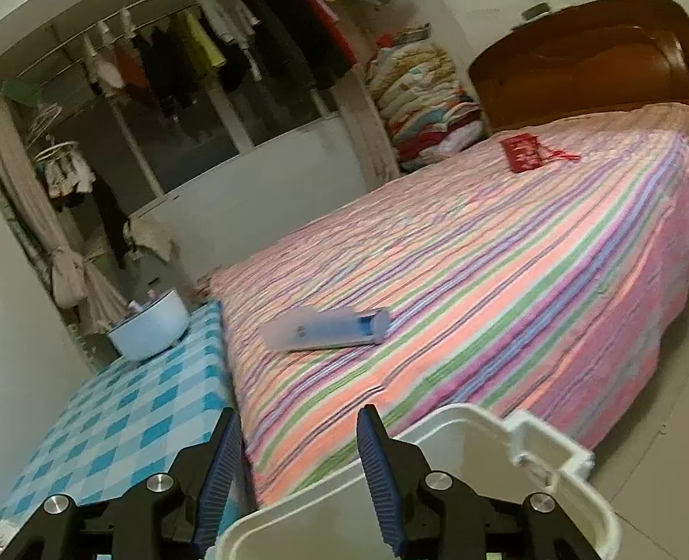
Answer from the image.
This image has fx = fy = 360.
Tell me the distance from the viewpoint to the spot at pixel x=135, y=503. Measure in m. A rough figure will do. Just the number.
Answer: 0.06
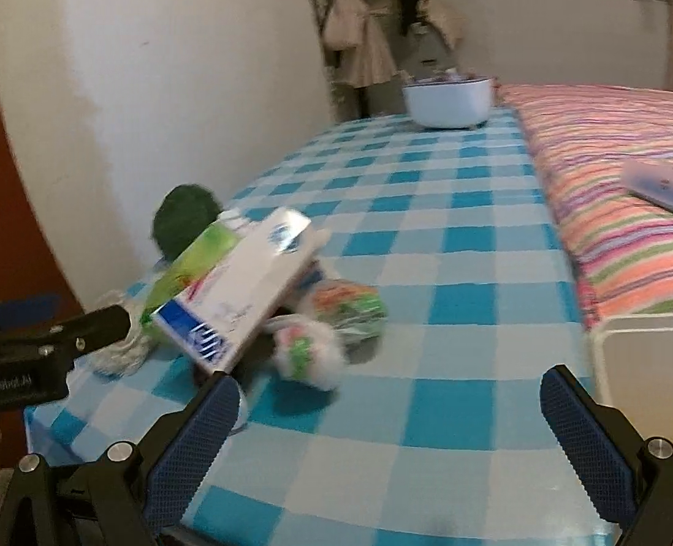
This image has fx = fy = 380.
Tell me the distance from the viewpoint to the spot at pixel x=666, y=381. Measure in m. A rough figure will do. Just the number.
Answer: 0.19
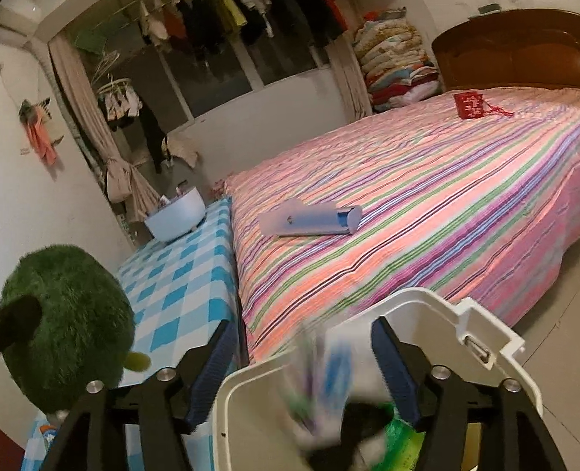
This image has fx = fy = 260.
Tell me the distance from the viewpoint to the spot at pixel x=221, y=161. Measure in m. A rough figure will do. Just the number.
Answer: 2.62
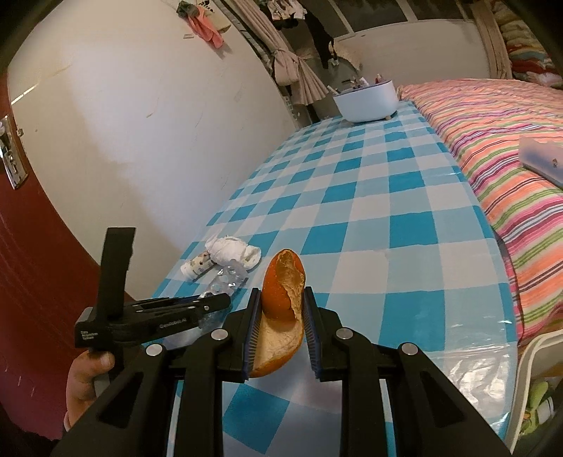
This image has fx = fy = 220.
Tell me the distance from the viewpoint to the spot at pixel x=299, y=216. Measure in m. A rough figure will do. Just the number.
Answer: 0.35
